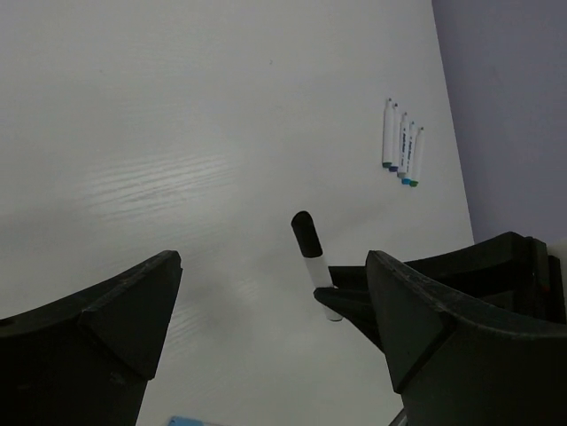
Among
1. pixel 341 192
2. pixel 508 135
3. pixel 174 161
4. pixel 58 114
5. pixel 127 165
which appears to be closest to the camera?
pixel 58 114

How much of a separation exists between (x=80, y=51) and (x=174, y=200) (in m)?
0.132

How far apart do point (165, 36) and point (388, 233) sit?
14.92 inches

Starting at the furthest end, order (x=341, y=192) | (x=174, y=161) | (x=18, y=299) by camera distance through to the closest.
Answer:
(x=341, y=192), (x=174, y=161), (x=18, y=299)

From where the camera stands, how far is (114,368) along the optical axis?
95 millimetres

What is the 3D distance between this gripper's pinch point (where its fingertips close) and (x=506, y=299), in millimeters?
121

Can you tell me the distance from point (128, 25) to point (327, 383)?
0.419 m

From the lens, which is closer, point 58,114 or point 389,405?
point 58,114

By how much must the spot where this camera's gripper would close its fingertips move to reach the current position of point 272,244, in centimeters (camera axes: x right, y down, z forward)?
(-0.9, 1.2, 22.0)

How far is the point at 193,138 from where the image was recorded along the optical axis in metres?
0.317

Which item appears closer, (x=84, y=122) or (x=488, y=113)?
(x=84, y=122)

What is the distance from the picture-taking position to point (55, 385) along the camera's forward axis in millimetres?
71

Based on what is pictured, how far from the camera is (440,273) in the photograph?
0.202 meters

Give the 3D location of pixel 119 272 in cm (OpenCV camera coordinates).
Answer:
(-13.0, 4.2, 26.9)

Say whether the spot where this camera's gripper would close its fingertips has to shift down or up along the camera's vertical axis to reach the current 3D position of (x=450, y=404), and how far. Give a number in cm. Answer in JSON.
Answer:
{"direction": "down", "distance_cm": 2.5}

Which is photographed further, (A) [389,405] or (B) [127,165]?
(A) [389,405]

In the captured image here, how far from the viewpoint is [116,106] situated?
275mm

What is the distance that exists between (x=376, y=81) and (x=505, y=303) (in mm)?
429

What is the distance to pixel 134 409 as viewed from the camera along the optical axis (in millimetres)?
107

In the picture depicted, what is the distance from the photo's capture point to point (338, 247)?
1.439 feet

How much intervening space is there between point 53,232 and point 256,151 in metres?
0.197

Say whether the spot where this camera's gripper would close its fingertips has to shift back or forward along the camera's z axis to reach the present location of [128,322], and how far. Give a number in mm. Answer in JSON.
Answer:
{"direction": "back", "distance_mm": 47}

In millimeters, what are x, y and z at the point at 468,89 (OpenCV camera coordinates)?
(363, -257, 685)

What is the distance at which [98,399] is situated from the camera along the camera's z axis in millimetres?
87

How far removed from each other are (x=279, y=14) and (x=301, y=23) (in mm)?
36

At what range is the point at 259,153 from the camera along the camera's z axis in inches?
14.36

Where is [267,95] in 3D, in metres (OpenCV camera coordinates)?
(-0.020, -0.134, 0.378)
